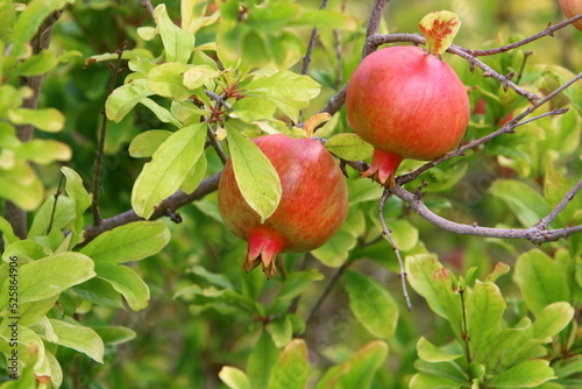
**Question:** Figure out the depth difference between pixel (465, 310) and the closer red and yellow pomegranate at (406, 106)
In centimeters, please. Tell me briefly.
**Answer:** Something like 12.8 centimeters.

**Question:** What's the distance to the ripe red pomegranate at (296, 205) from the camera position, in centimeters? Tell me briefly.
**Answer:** Estimated at 70.4 centimeters.

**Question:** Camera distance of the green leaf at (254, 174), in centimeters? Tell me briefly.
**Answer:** Roughly 69.4 centimeters from the viewpoint.

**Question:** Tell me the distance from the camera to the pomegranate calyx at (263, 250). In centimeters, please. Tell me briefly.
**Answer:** Close to 71.8 centimeters.

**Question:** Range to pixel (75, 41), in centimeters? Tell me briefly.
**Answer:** Its depth is about 106.0 centimeters.

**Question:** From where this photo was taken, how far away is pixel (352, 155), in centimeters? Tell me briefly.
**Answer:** About 74.2 centimeters from the camera.

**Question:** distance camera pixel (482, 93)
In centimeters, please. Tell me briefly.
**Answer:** Approximately 92.1 centimeters.

